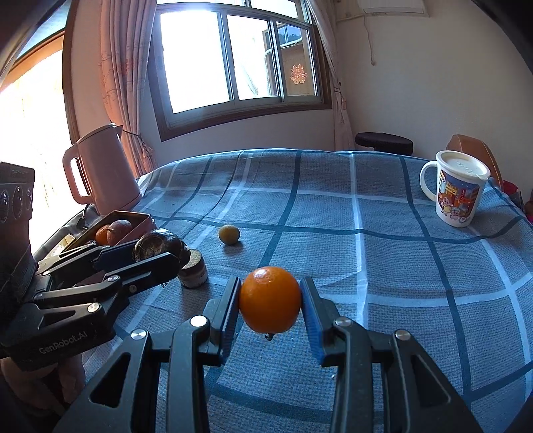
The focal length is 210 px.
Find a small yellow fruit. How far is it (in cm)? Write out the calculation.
Pixel: (229, 234)
Edges: (218, 235), (240, 235)
Apparent size = 240 - 218 = 22 px
Actual size: about 2.9 cm
Distance from the camera = focal length * actual size / apparent size = 210 * 2.9 / 22 = 27.7 cm
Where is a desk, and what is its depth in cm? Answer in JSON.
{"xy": [366, 250], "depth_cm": 21.0}
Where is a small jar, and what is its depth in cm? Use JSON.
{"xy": [193, 271], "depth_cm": 19.4}
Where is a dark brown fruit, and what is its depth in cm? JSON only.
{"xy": [160, 245], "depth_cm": 13.4}
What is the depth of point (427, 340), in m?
0.113
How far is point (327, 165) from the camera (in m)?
0.356
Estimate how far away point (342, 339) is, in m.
0.069
